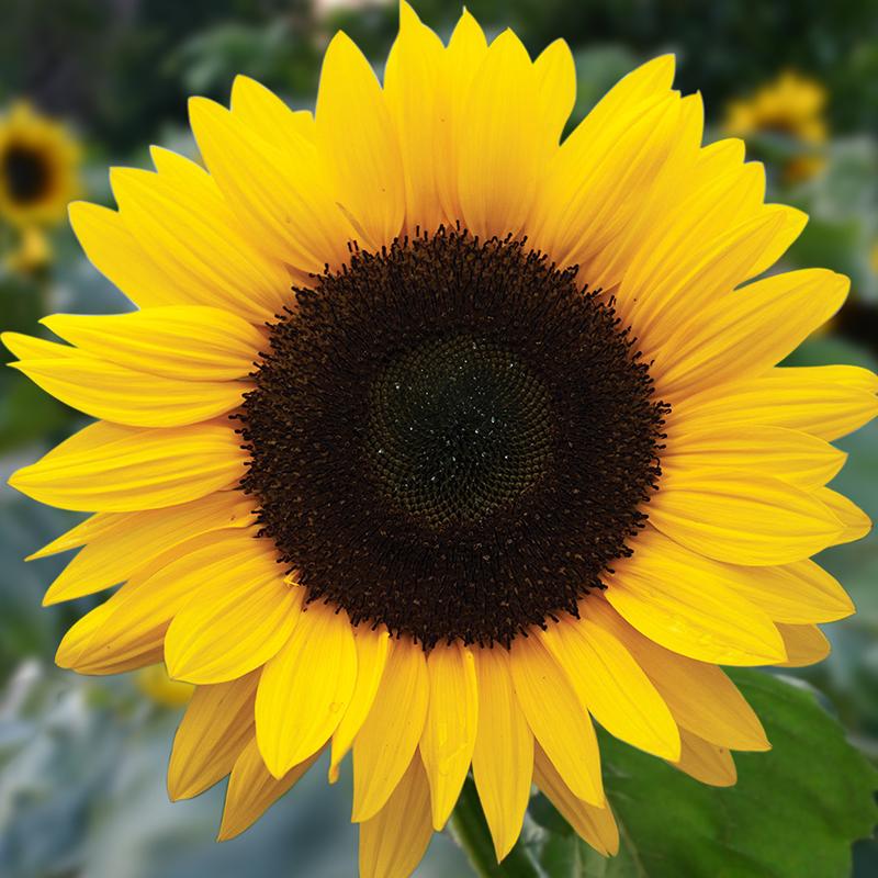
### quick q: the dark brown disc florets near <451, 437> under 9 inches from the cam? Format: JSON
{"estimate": false}

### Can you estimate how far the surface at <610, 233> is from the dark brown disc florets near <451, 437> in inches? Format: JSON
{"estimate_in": 2.2}

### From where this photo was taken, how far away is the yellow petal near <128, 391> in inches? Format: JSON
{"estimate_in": 12.8}

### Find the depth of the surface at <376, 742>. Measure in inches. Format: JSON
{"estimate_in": 12.6}

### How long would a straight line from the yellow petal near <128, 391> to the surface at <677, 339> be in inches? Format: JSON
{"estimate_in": 4.2}

